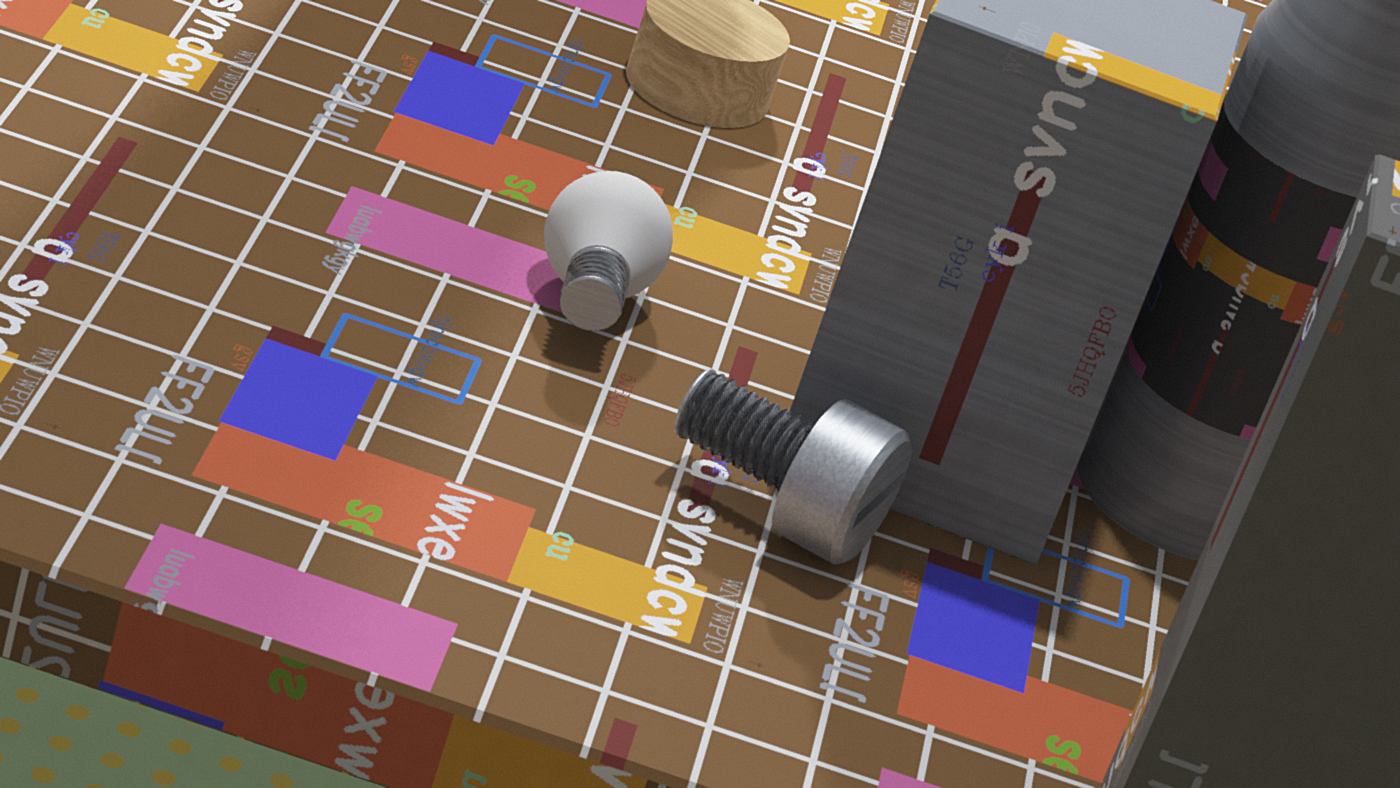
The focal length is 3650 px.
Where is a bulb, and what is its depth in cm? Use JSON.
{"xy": [606, 245], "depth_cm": 96.6}
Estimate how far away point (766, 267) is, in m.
1.034
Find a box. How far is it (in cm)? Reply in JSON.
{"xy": [1016, 243], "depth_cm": 90.1}
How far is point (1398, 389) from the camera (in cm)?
76.3
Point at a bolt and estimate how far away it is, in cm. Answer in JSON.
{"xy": [803, 462], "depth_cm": 89.9}
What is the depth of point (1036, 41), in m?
0.880
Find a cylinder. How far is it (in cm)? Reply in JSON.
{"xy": [708, 60], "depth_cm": 108.2}
